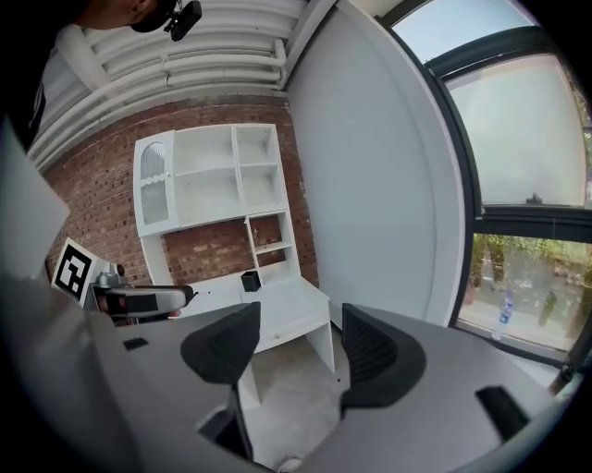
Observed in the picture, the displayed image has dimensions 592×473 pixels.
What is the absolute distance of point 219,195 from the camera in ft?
3.29

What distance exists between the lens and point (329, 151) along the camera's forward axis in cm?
90.7

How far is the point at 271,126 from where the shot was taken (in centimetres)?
88.8

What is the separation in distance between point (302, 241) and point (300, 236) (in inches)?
2.53

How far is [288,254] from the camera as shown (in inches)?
45.25

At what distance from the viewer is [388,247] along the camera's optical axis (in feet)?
2.19

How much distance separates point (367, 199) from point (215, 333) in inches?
33.14

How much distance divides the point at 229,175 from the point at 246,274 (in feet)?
2.45

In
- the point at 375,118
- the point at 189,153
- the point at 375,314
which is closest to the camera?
the point at 375,314

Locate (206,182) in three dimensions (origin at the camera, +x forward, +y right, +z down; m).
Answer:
(0.936, -0.722, -0.428)

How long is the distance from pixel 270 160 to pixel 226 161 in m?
0.37

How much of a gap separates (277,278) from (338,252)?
20.23 inches

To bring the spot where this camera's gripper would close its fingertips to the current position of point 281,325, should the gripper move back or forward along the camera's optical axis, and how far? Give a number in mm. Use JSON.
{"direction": "forward", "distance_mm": 510}

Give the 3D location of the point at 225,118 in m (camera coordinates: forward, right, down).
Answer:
(1.010, -0.708, -1.139)

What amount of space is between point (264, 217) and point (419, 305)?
125.7 centimetres

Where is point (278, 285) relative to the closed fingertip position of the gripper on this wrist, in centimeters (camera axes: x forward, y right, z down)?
(86.8, -13.9, 29.5)

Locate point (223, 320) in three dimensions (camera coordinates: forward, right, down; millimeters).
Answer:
(60, -39, 43)

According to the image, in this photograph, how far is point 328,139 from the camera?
878 mm

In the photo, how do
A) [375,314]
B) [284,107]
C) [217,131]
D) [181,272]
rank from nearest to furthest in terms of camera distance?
[375,314] < [217,131] < [181,272] < [284,107]

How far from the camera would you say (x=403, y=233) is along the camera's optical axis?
570 mm

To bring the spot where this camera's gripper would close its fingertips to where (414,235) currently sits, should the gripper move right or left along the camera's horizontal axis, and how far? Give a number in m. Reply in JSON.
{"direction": "right", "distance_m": 0.524}

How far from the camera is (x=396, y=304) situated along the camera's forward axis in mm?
649

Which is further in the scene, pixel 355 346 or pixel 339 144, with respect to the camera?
pixel 339 144

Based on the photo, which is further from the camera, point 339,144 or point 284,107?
point 284,107

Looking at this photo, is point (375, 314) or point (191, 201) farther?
point (191, 201)

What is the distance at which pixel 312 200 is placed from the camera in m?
1.29

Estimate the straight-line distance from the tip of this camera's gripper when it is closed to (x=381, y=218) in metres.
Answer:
0.73
